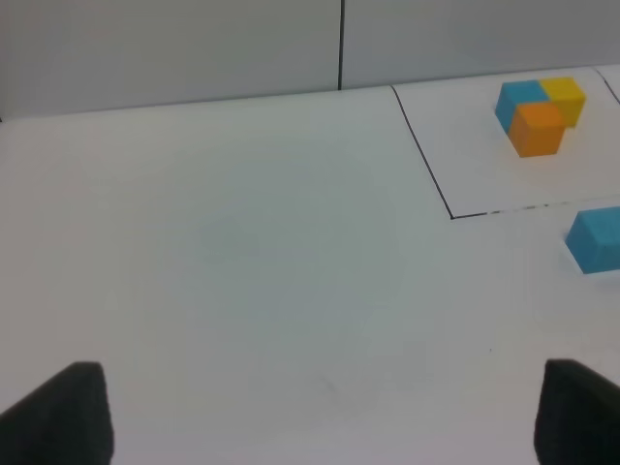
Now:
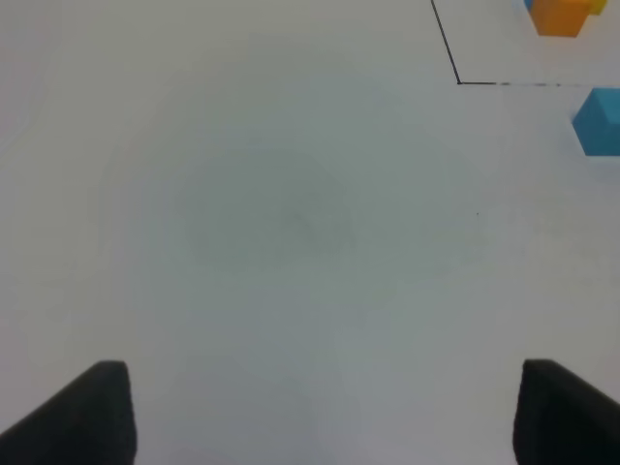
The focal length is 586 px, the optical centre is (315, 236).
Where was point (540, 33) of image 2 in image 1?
[521, 155]
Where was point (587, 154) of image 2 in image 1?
[584, 272]
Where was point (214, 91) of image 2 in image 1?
[229, 261]
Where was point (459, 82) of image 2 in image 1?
[452, 217]
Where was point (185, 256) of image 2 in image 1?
[218, 435]
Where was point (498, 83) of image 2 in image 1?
[489, 213]
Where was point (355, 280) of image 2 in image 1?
[380, 438]
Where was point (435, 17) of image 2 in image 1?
[421, 156]
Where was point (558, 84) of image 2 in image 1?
[546, 204]
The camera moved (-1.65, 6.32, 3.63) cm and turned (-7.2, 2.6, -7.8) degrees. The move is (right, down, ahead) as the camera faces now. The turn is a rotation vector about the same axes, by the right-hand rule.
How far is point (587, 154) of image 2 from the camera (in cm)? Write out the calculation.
In image 1: (584, 272)
Lens distortion: small
With the camera's turn undone = (584, 272) rotated by (7.2, -2.6, 7.8) degrees = (549, 232)
Shift in y = 232 - 154 = 78 px
Pixels from centre = 232 - 236 = -4 px
Depth = (focal length * move down - pixels from centre * move ahead) / shift = (586 * 6.32 - (-4) * 3.63) / 78 = (3703.52 - (-14.52)) / 78 = 3718.04 / 78 = 47.7 cm
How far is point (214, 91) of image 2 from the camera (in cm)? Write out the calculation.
In image 1: (229, 261)
Lens distortion: small
With the camera's turn undone = (229, 261) rotated by (7.2, -2.6, 7.8) degrees = (204, 173)
Shift in y = 173 - 91 = 82 px
Pixels from centre = 173 - 236 = -63 px
Depth = (focal length * move down - pixels from centre * move ahead) / shift = (586 * 6.32 - (-63) * 3.63) / 82 = (3703.52 - (-228.69)) / 82 = 3932.21 / 82 = 48.0 cm
